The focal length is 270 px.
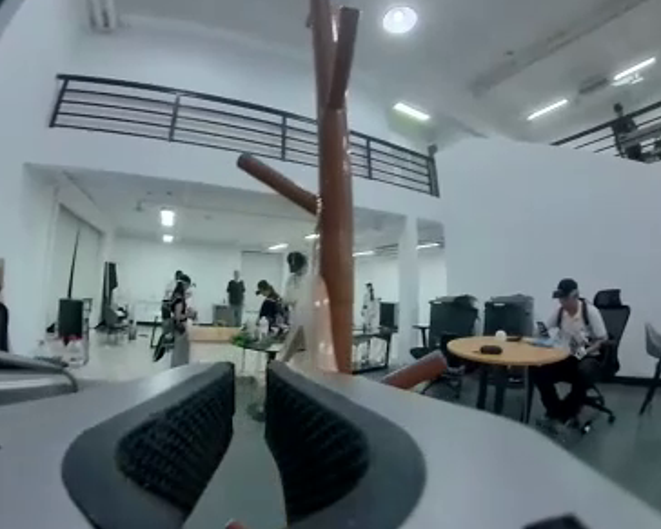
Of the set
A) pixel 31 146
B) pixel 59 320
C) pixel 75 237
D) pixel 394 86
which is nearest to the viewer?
pixel 31 146

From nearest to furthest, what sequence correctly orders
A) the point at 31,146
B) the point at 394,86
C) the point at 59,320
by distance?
the point at 31,146
the point at 59,320
the point at 394,86

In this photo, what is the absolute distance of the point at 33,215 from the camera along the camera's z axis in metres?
2.145

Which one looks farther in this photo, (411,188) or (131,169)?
(411,188)

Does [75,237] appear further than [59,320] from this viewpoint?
Yes

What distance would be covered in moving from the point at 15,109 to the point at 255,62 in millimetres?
3583

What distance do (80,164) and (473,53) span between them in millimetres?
7151

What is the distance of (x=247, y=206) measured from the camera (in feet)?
12.964

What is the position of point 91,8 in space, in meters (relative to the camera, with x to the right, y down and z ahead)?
(-3.088, -3.599, 1.839)

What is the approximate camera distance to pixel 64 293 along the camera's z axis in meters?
3.798

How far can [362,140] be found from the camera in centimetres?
462.2

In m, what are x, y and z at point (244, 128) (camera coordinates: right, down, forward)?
(-1.131, -1.900, 3.380)

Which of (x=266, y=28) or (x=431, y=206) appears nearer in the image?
(x=266, y=28)

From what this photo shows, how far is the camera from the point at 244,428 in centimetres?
237.5

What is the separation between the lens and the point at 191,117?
9.874 feet

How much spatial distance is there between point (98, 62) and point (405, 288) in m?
5.930

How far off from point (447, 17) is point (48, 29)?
6.194 metres

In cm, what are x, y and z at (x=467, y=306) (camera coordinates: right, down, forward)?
(186.3, 58.1, 377.8)

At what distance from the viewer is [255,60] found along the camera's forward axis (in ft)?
11.996

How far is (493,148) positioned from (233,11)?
4.691 metres

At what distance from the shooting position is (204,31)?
3.066 metres

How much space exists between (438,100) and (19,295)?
343.28 inches

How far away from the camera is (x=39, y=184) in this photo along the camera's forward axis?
215.2 centimetres
